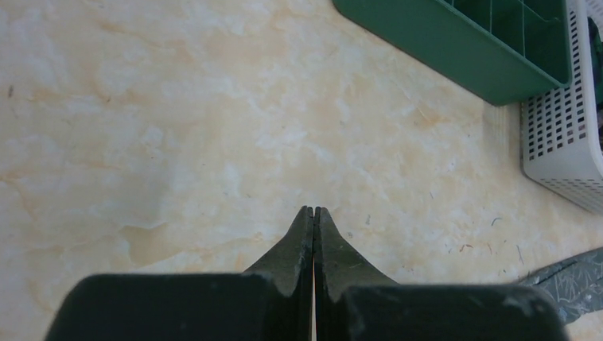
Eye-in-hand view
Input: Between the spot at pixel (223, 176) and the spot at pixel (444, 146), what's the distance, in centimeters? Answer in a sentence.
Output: A straight line from the spot at pixel (223, 176) to the spot at pixel (444, 146) would be 26.1 cm long.
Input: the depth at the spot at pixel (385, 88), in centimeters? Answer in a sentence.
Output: The z-distance from the camera to the spot at pixel (385, 88) is 37.9 cm.
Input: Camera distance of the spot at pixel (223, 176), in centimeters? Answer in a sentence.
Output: From where the picture was taken, the spot at pixel (223, 176) is about 27.7 cm away.
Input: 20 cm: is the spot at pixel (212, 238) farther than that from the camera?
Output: Yes.
